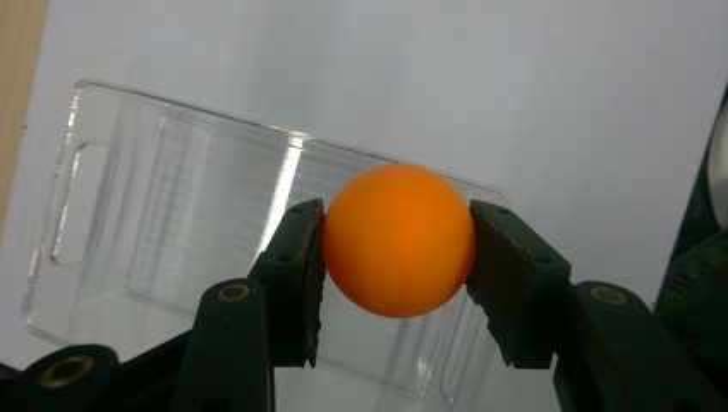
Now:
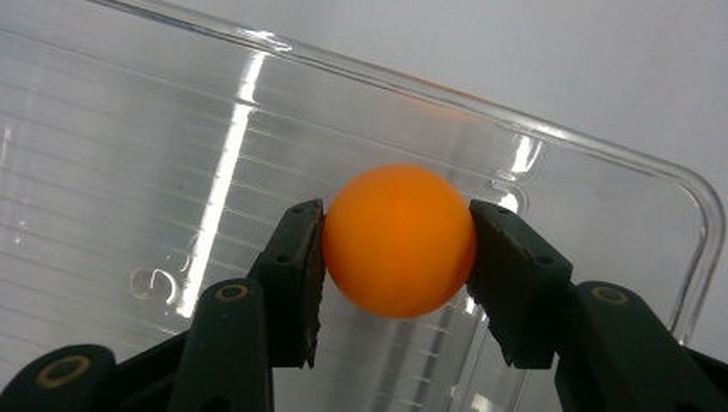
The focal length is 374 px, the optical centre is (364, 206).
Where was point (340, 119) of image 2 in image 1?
[383, 162]
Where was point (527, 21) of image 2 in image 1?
[483, 107]
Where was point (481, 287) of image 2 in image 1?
on the gripper
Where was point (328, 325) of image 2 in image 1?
hidden
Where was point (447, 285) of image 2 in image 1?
on the gripper
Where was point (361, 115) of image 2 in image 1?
[394, 160]
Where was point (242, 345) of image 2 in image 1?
on the gripper
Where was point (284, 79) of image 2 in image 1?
[353, 142]
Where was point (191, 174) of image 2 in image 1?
[305, 192]
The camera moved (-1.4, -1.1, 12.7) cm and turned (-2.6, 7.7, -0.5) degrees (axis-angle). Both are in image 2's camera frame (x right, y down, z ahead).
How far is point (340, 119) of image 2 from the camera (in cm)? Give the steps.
Match in image 1: (383, 162)
Lens distortion: small
With the camera's turn undone = (383, 162) rotated by (2.6, -7.7, 0.5) degrees = (333, 144)
Shift in y = 144 - 119 = 25 px
Pixels from centre = 144 - 206 = -62 px
Depth = (focal length · move down - pixels from centre · move ahead) / shift = (374 · (-1.1) - (-62) · 12.7) / 25 = (-411.4 - (-787.4)) / 25 = 376 / 25 = 15.0 cm
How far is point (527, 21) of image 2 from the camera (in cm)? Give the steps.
Match in image 1: (483, 107)
Lens distortion: small
With the camera's turn undone = (483, 107) rotated by (2.6, -7.7, 0.5) degrees = (432, 93)
Shift in x = 432 - 527 = -95 px
Pixels from centre = 432 - 364 = 68 px
Depth = (focal length · move right - pixels from centre · move ahead) / shift = (374 · (-1.4) - 68 · 12.7) / (-95) = (-523.6 - 863.6) / (-95) = -1387.2 / (-95) = 14.6 cm
